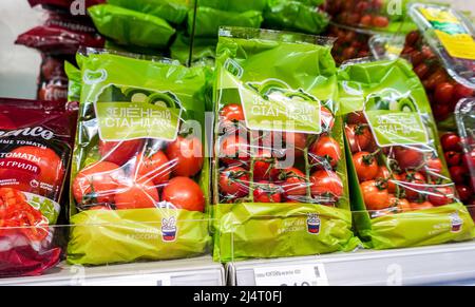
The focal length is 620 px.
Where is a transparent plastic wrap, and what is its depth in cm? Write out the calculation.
Position in the image: (279, 148)
Edges: (270, 32), (285, 255)
Size in pixels = √((285 - 270)² + (255 - 32)²) = 224 px
Physical size ≈ 28.1 cm
Depth = focal length × physical size / size in pixels = 620 × 28.1 / 224 = 77.8 cm
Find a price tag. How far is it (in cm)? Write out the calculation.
Position in the image: (132, 281)
Edges: (82, 284), (170, 280)
Size in pixels = √((170 - 82)² + (284 - 280)²) = 88 px
Physical size ≈ 9.1 cm
Depth = focal length × physical size / size in pixels = 620 × 9.1 / 88 = 64.1 cm
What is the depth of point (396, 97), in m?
0.89
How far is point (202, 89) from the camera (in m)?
0.85
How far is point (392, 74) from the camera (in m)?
0.92
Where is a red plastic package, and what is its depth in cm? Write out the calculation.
Position in the image: (61, 35)
Edges: (17, 38), (98, 34)
Size in pixels = √((98 - 17)² + (38 - 34)²) = 81 px
Physical size ≈ 13.0 cm
Depth = focal length × physical size / size in pixels = 620 × 13.0 / 81 = 99.5 cm
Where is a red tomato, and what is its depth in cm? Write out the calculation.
Position in the image: (97, 184)
Edges: (74, 197), (120, 169)
Size in pixels = √((120 - 74)² + (197 - 169)²) = 54 px
Physical size ≈ 6.5 cm
Depth = focal length × physical size / size in pixels = 620 × 6.5 / 54 = 74.6 cm
